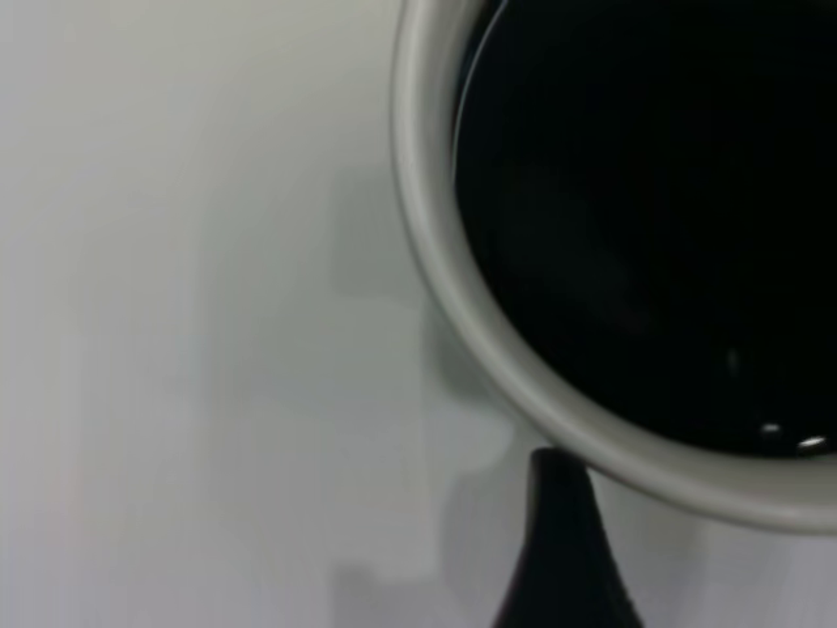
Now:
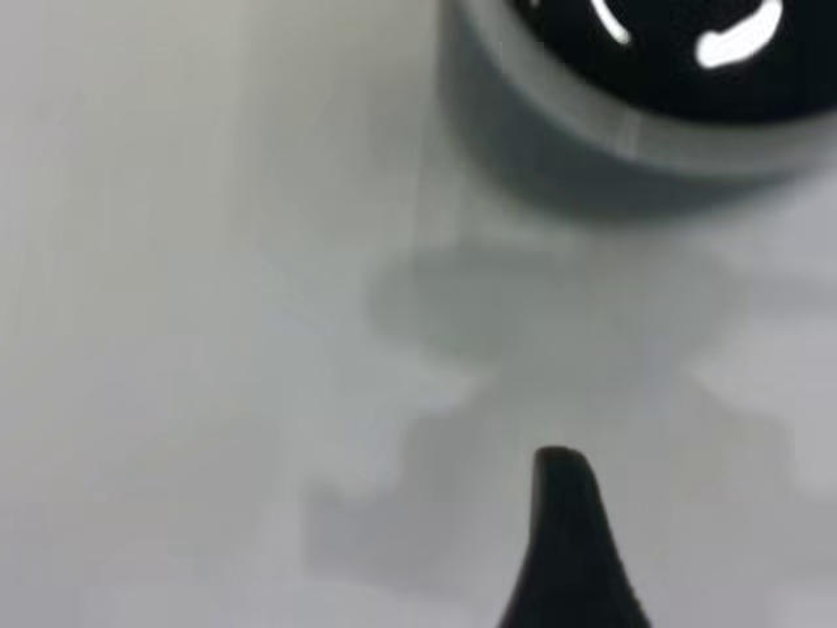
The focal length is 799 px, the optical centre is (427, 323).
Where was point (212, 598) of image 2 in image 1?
[342, 528]
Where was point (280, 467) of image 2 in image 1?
[403, 348]
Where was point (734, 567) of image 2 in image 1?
out of view
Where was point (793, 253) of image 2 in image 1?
out of view
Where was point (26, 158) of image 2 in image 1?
[49, 23]
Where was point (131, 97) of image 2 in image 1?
out of view
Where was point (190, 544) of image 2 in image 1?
[305, 463]
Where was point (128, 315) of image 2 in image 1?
[191, 189]
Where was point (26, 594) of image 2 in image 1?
[117, 555]
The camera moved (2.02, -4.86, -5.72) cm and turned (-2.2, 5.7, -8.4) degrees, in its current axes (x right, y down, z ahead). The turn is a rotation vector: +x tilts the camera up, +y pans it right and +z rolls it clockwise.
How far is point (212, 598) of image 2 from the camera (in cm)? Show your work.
Match in image 1: (342, 528)
Lens distortion: small
Corrected for the turn = (342, 528) rotated by (2.2, -5.7, 8.4) degrees = (235, 478)
Disparity in y = 478 - 598 = -120 px
Pixels from centre = 478 - 323 = 155 px
Depth = (focal length × move down - pixels from centre × move ahead) / disparity = (799 × (-4.86) - 155 × (-5.72)) / (-120) = (-3883.14 - (-886.6)) / (-120) = -2996.54 / (-120) = 25.0 cm
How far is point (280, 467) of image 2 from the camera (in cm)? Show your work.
Match in image 1: (403, 348)
Lens distortion: small
Corrected for the turn = (403, 348) rotated by (2.2, -5.7, 8.4) degrees = (322, 308)
Disparity in y = 308 - 467 = -159 px
Pixels from centre = 308 - 323 = -15 px
Depth = (focal length × move down - pixels from centre × move ahead) / disparity = (799 × (-4.86) - (-15) × (-5.72)) / (-159) = (-3883.14 - 85.8) / (-159) = -3968.94 / (-159) = 25.0 cm
